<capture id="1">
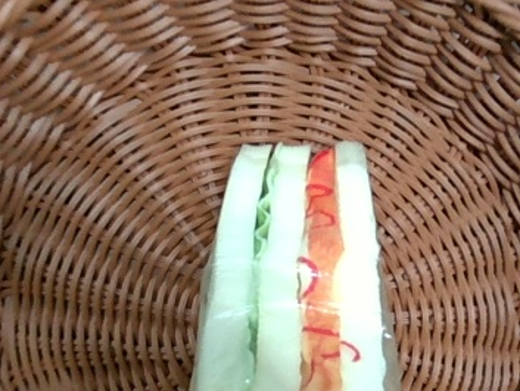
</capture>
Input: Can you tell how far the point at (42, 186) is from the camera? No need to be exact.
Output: approximately 231 mm
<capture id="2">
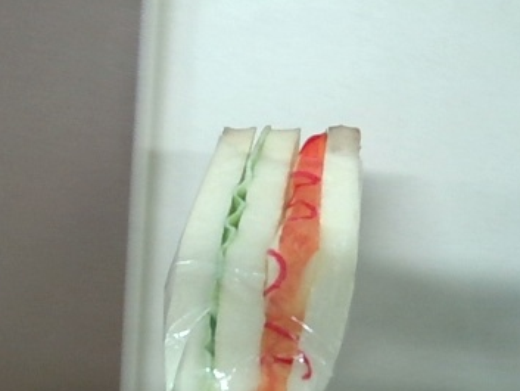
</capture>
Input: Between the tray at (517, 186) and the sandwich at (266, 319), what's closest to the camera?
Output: the sandwich
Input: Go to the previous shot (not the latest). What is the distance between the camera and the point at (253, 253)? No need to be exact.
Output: approximately 174 mm
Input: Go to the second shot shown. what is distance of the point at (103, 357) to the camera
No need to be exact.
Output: approximately 289 mm
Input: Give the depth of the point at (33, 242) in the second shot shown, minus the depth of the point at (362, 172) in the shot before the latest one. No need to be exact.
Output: 93 mm
